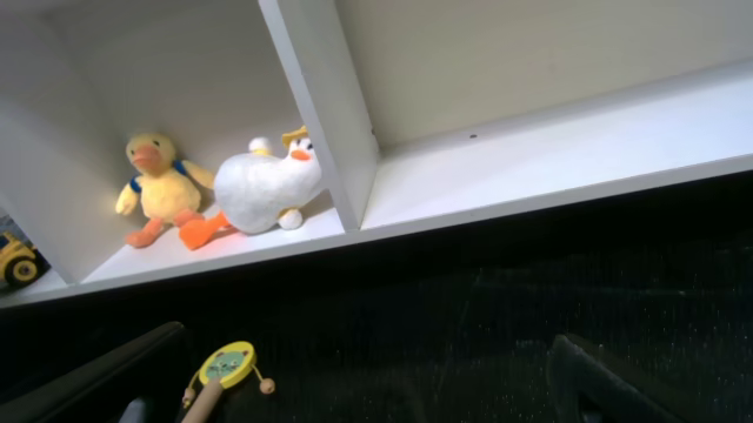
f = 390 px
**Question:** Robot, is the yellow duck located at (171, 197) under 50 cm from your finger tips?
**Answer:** yes

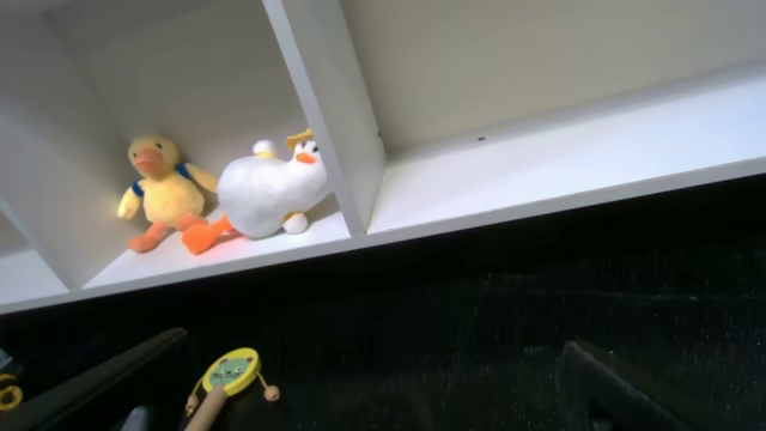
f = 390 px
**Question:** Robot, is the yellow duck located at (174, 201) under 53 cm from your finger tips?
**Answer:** yes

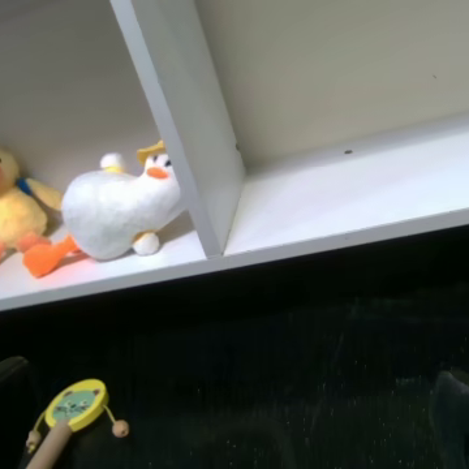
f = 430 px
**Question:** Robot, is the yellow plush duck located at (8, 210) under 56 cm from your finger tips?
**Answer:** yes

